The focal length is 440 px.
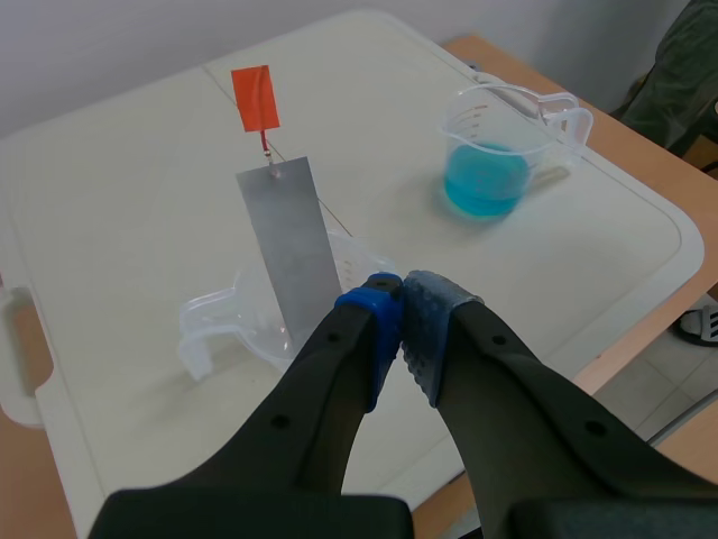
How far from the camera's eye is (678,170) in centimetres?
74.6

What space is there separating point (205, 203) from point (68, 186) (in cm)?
14.3

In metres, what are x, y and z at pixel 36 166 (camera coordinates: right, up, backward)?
(-0.334, 0.114, -0.446)

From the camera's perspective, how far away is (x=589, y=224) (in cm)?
39.9

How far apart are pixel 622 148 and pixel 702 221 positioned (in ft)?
0.606

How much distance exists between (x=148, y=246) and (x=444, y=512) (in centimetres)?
32.0

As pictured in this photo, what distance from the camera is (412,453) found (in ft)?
0.952

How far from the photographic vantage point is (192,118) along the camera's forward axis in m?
0.486

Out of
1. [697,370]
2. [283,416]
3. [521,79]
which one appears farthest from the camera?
[697,370]

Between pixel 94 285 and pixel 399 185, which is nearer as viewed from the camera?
pixel 94 285

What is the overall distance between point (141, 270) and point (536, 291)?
0.332 metres

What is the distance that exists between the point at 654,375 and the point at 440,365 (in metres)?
1.208

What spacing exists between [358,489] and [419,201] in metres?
0.254

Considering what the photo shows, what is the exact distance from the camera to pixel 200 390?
31.6 cm

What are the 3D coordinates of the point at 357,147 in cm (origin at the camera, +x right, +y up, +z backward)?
(-0.6, 13.6, -45.9)

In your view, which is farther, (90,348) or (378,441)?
(90,348)

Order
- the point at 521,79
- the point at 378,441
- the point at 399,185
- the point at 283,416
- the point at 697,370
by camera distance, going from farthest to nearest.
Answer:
the point at 697,370 > the point at 521,79 > the point at 399,185 > the point at 378,441 > the point at 283,416

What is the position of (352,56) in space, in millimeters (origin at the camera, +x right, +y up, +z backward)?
(-13, 278, -552)

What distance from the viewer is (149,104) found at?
500 mm

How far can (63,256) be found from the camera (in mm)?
383

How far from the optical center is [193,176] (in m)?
0.437

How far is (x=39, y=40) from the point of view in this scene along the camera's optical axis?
0.546m

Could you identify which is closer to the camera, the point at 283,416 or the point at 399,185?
the point at 283,416
